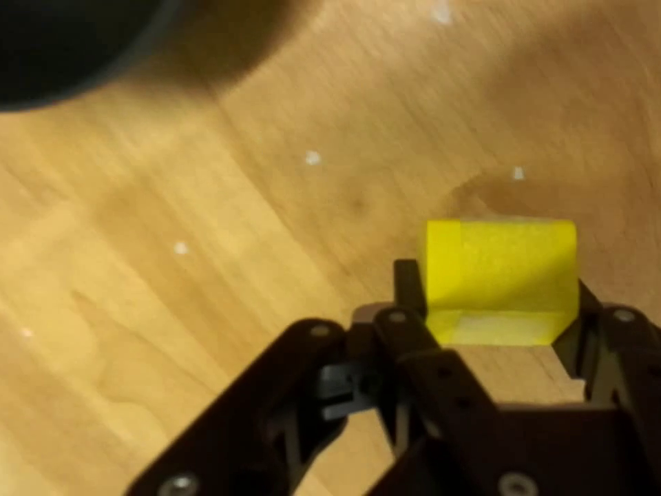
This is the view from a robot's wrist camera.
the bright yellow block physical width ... 4.3 cm
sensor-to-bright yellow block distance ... 14.0 cm
